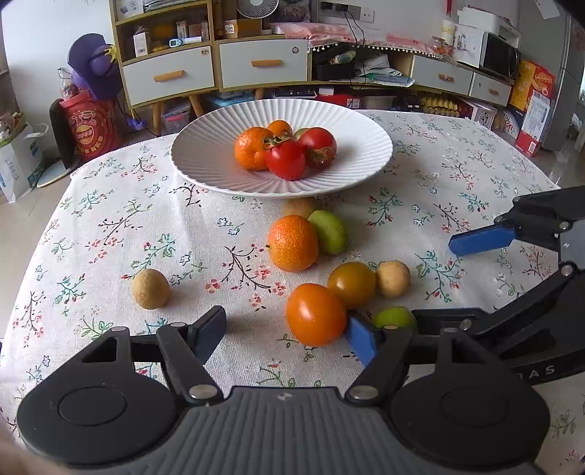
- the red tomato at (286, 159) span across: 1.3 in
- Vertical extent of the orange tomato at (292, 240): 1.2 in
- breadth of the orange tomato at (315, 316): 1.3 in
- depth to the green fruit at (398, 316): 5.2 in
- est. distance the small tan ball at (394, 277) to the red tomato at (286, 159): 4.8 in
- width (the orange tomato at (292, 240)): 1.2 in
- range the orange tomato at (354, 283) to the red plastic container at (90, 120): 49.7 in
